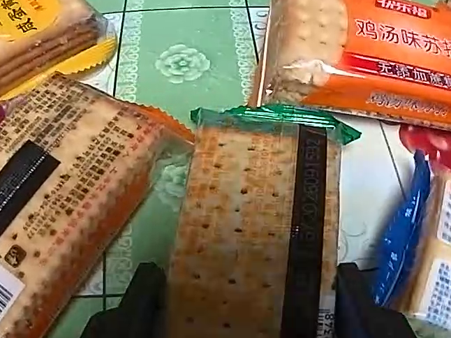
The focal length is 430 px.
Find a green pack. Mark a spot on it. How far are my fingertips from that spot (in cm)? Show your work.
Where the fingertips would meet: pixel (247, 272), depth: about 13.1 cm
Green pack: pixel (251, 271), depth: about 11.0 cm
Ahead = object depth - fingertip depth = 11.0 - 13.1 = -2.1 cm
Right of the fingertips: about 0.1 cm
Down from the fingertips: about -0.6 cm
Distance = sqrt(ahead^2 + right^2 + down^2) = sqrt((-2.1)^2 + 0.1^2 + (-0.6)^2) = 2.2 cm
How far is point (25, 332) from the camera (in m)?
0.099
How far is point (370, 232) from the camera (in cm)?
14.3
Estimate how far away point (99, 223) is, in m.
0.120
